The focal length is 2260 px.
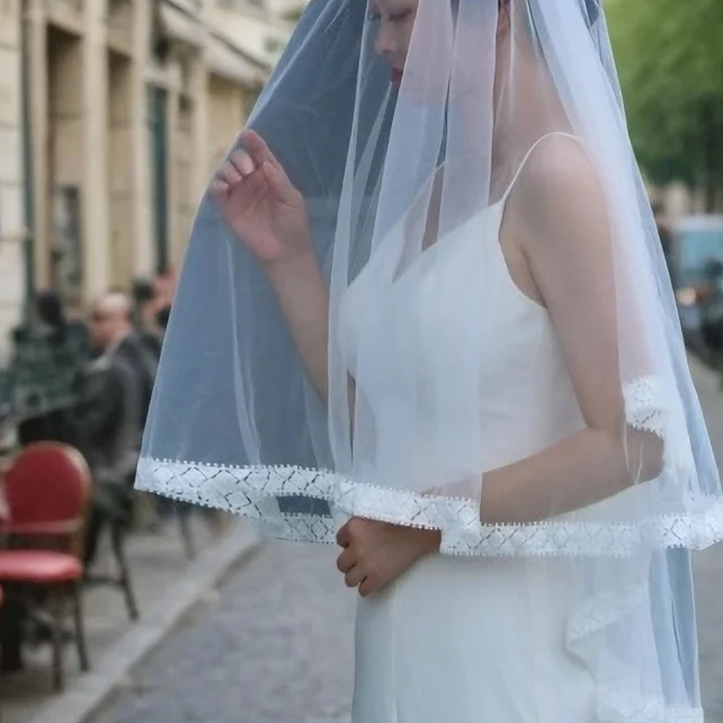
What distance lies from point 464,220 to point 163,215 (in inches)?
964

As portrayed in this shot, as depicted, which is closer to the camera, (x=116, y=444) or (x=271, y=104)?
(x=271, y=104)

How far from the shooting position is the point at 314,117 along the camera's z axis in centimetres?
320

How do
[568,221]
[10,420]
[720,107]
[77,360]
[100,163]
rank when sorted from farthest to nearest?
[720,107] → [100,163] → [77,360] → [10,420] → [568,221]

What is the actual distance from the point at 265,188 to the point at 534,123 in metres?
0.43

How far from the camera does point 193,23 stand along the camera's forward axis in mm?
27297

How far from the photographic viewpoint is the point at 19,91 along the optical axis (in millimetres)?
16957

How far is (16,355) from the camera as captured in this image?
12.8 metres

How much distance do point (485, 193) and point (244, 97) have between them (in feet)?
106

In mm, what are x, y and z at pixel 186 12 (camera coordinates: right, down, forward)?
(-2068, -4118, 26767)

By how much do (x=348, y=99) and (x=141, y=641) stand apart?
6834 millimetres

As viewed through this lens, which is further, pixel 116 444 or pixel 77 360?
pixel 77 360

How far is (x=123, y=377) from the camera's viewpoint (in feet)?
37.9

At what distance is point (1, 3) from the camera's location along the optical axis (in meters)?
15.9

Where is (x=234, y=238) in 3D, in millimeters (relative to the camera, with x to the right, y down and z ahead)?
(-178, -174, 3188)

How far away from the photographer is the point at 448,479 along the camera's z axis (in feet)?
9.21

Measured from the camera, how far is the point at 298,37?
319 centimetres

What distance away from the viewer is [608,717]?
9.87 ft

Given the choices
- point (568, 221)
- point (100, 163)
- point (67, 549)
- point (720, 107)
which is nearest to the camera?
point (568, 221)

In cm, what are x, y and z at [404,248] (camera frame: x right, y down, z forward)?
(6, -15, 290)

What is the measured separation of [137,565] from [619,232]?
9.94 m

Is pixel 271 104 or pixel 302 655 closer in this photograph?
pixel 271 104

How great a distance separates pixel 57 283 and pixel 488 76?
17.4 metres
